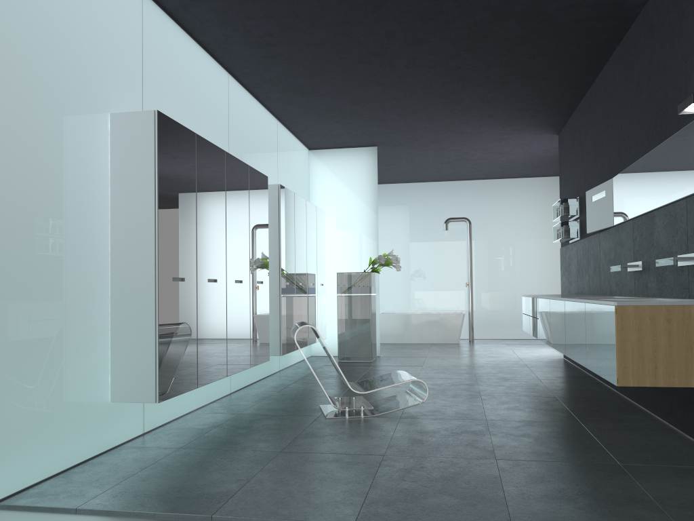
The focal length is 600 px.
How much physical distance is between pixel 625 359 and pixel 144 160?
371cm

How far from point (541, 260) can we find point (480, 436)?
9.89 meters

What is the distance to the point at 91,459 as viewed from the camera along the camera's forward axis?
4.29 metres

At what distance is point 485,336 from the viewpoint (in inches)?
556

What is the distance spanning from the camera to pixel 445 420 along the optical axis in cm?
543

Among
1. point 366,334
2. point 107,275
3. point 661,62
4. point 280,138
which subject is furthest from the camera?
point 366,334

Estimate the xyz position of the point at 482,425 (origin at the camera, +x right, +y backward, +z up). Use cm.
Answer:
(118, -523, -132)

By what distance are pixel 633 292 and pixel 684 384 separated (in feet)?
7.63

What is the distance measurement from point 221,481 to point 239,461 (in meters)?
0.45

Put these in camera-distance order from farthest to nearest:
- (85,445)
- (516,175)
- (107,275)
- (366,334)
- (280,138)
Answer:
1. (516,175)
2. (366,334)
3. (280,138)
4. (107,275)
5. (85,445)

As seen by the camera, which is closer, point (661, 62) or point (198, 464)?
point (198, 464)

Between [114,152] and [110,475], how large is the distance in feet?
7.77

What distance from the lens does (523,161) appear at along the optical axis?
12360 mm

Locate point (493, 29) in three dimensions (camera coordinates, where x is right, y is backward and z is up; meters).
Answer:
(1.47, -6.04, 2.45)

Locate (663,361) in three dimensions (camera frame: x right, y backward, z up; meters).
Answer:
(2.07, -3.92, -0.58)

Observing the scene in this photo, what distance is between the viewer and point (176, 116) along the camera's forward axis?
576 centimetres

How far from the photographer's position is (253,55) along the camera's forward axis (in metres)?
6.64

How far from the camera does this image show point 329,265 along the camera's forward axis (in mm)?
10916

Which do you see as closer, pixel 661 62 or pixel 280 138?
pixel 661 62

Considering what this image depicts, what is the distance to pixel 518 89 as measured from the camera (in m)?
7.86

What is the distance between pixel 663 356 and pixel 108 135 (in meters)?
4.26

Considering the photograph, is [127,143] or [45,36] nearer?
[45,36]

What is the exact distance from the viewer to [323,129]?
9.68 m
